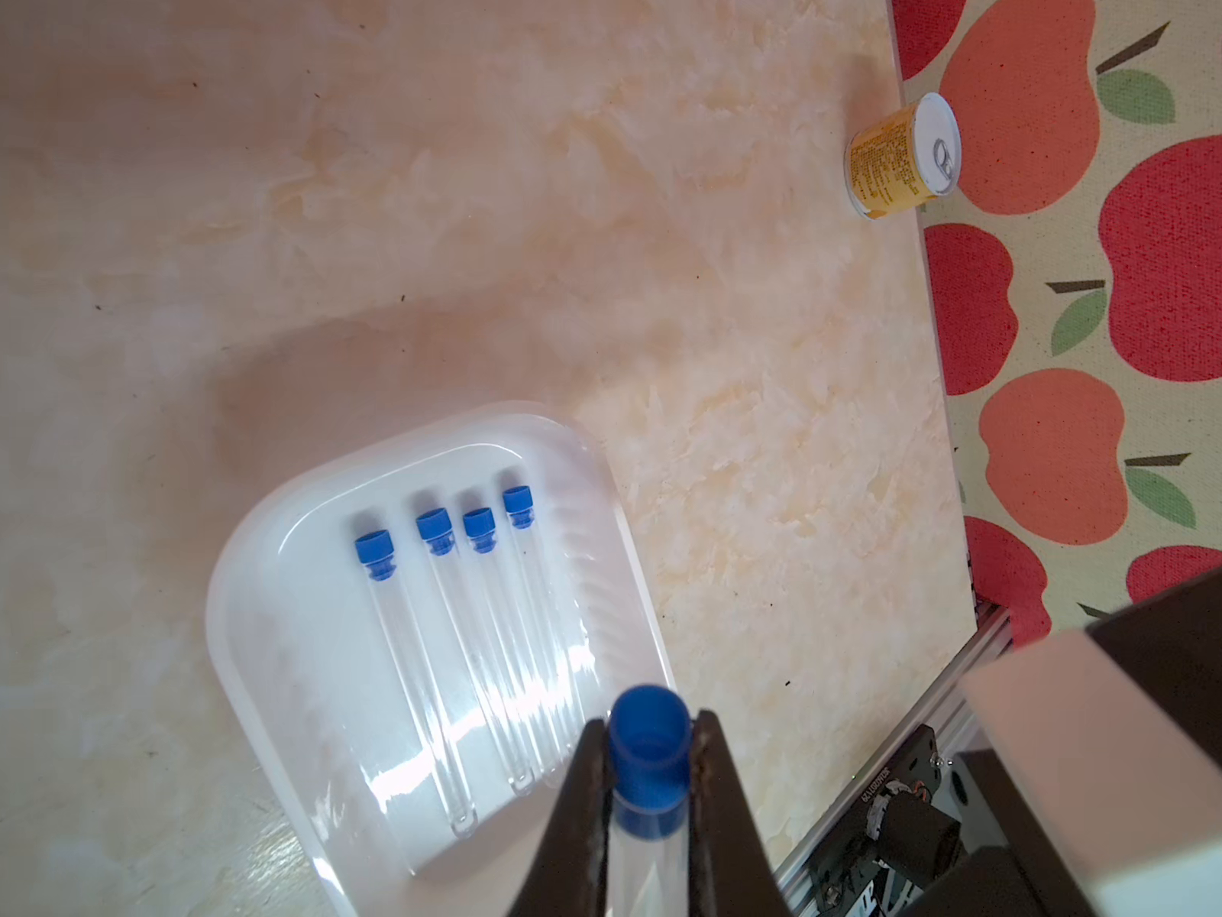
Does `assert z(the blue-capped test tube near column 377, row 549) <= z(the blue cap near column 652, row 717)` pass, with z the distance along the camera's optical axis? no
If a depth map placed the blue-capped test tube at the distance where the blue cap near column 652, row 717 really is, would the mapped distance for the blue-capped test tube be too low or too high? too low
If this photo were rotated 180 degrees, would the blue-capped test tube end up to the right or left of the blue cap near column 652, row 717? right
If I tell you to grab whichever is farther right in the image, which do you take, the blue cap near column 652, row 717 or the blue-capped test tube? the blue cap
